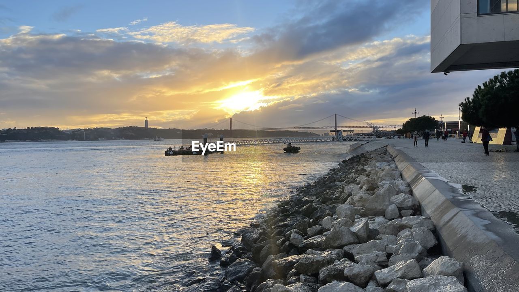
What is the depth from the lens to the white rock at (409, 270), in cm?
371.1
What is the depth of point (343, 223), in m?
5.980
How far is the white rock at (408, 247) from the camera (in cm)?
430.1
